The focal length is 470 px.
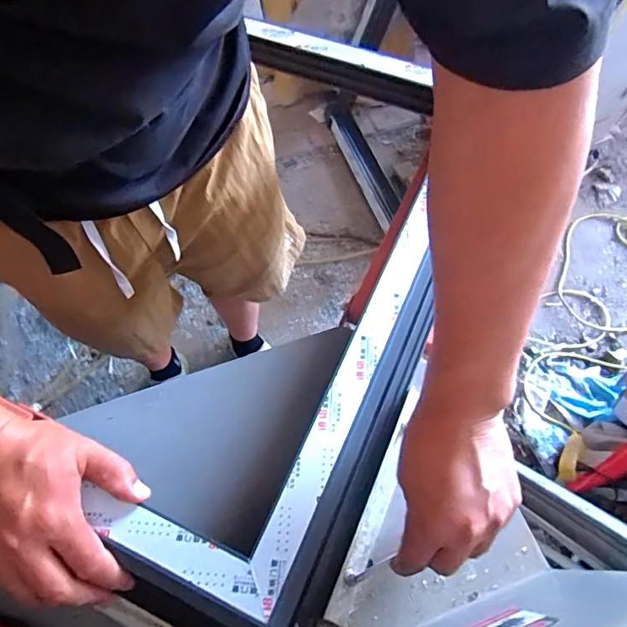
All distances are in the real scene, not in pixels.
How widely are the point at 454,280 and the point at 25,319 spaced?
1443 millimetres

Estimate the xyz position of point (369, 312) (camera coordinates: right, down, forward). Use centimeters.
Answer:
(5.7, -0.1, 48.4)

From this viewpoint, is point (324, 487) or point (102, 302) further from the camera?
point (102, 302)

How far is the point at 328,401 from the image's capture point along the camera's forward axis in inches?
17.10

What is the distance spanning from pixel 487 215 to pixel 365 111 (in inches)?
66.04

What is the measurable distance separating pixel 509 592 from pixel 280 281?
0.628 meters

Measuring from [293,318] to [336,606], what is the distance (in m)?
1.058

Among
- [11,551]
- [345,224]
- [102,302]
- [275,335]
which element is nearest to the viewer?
[11,551]

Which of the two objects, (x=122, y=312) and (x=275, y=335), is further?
(x=275, y=335)

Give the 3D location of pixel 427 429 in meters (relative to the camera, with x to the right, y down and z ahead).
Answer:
(0.088, 0.090, 0.365)

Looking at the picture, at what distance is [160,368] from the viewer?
1186 mm

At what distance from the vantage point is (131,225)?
56.9 cm

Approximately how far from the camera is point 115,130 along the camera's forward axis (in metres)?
0.337

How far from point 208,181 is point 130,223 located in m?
0.108

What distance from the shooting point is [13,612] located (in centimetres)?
39.1

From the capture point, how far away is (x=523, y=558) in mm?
432

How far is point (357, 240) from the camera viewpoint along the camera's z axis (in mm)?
1551

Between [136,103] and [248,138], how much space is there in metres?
0.286

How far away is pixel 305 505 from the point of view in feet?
1.280

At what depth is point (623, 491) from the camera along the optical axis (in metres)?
1.114

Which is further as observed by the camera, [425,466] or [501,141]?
[425,466]

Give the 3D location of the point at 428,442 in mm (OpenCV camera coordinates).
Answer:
(88, 99, 362)

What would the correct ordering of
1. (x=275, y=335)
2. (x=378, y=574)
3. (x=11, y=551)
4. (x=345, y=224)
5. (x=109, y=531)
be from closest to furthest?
1. (x=11, y=551)
2. (x=109, y=531)
3. (x=378, y=574)
4. (x=275, y=335)
5. (x=345, y=224)
